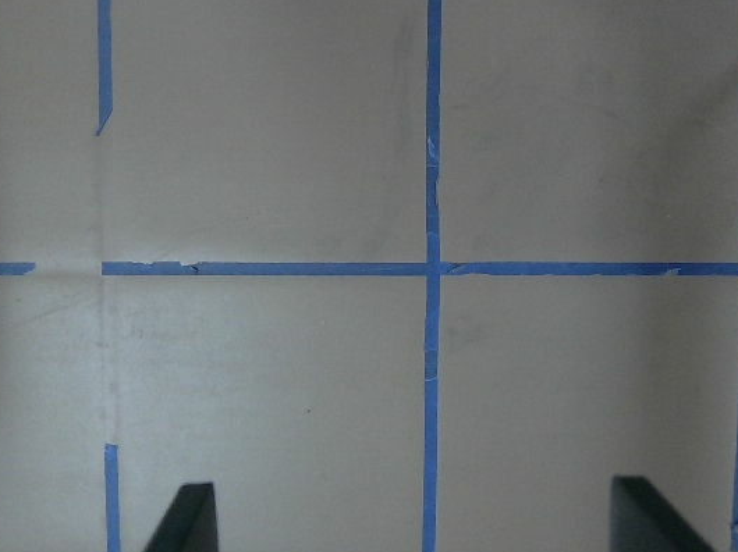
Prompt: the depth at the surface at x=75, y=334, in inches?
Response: 19.4 in

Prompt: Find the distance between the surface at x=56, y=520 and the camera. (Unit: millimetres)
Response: 508 mm

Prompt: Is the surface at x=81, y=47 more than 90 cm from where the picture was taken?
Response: no

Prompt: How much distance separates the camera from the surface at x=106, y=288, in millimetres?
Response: 489 mm

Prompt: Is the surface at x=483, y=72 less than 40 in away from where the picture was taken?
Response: yes

